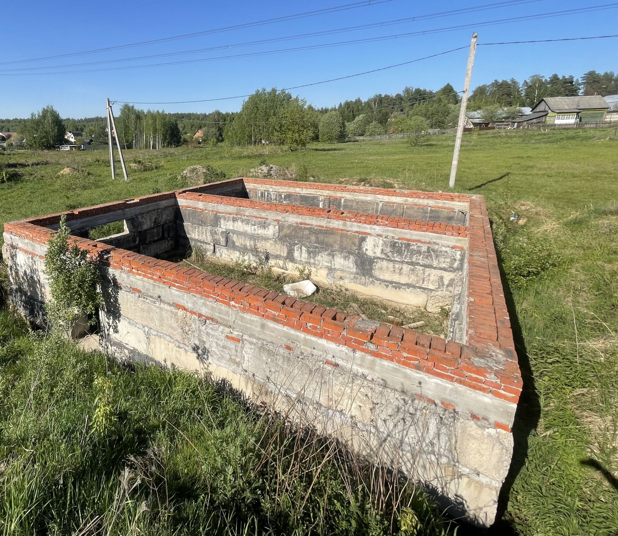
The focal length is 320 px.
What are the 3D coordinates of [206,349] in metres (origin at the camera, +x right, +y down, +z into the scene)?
(-1.32, 1.04, 4.16)

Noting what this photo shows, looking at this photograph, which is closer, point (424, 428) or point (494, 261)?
point (424, 428)

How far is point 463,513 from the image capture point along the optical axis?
9.63 ft

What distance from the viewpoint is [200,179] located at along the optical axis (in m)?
17.3

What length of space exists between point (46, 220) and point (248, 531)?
678cm

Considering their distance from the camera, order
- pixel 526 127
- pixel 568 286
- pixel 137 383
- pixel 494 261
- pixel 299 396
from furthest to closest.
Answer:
pixel 526 127 > pixel 568 286 > pixel 494 261 > pixel 137 383 > pixel 299 396

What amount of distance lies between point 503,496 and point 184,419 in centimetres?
319

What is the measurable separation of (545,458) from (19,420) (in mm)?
5064

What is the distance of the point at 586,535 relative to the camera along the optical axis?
2.60 m

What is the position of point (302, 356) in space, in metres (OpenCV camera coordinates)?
(-0.07, 0.95, 3.48)

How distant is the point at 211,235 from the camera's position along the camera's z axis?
899 centimetres

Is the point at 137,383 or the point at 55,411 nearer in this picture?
the point at 55,411

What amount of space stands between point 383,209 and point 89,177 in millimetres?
19649

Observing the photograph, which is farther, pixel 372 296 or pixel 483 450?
pixel 372 296

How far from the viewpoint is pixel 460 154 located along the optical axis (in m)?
27.6

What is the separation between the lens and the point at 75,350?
450 centimetres

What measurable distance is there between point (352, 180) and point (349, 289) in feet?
36.5

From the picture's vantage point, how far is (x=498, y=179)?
55.9 feet

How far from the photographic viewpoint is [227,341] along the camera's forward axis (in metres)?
3.96

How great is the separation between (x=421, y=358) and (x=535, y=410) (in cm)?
212

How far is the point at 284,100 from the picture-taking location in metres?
53.9

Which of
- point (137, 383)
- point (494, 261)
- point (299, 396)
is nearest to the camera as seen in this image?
point (299, 396)

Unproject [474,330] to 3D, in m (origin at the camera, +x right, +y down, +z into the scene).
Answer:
(1.60, 0.60, 3.14)
